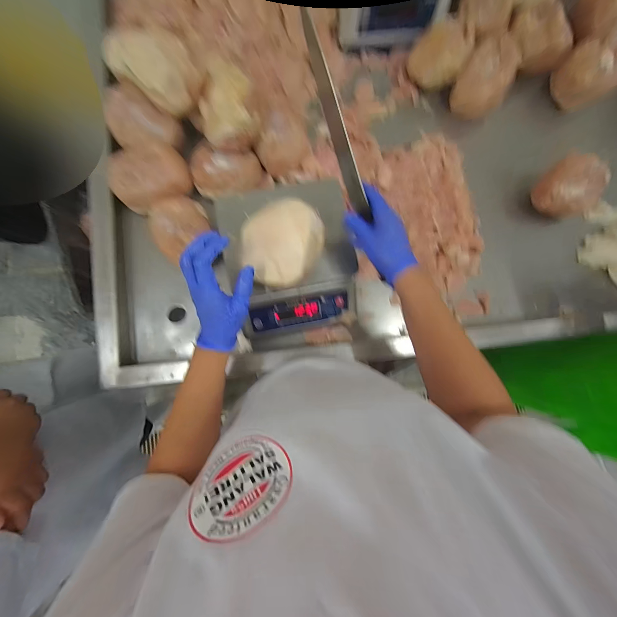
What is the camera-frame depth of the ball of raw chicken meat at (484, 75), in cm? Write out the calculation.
Edges: (509, 33), (457, 116)
Physical span across the view: about 21.8 cm
Apparent span = sqrt((509 - 457)^2 + (116 - 33)^2) = 98 px
Focal length: about 280 px
Distance from the camera = focal length * physical span / apparent span = 280 * 21.8 / 98 = 62.3 cm
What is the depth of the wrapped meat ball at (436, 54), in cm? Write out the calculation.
Edges: (457, 19), (419, 87)
Physical span across the view: about 17.6 cm
Apparent span = sqrt((457 - 419)^2 + (87 - 19)^2) = 78 px
Distance from the camera = focal length * physical span / apparent span = 280 * 17.6 / 78 = 63.2 cm
